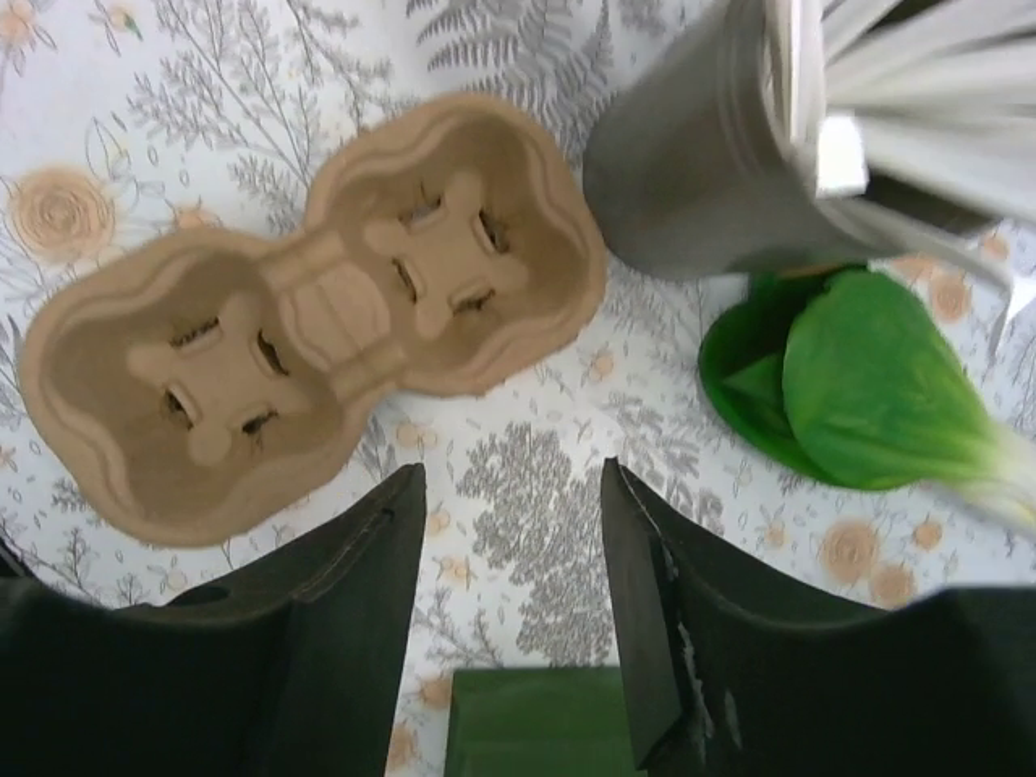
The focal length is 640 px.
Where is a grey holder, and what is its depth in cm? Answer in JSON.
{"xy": [713, 162], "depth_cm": 20.3}
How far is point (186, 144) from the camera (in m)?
0.282
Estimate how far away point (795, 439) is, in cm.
32.1
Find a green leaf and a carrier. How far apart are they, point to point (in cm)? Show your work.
Green leaf: at (874, 381), depth ≈ 28.7 cm
Carrier: at (308, 324), depth ≈ 23.2 cm
Difference across the image ≈ 24.0 cm
Depth difference = 28.7 − 23.2 = 5.5 cm
Straight-line distance = √(difference across the image² + depth difference²) = √(24.0² + 5.5²) = 24.6 cm
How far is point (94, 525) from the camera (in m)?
0.292
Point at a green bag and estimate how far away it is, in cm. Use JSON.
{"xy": [534, 721], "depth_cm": 30.9}
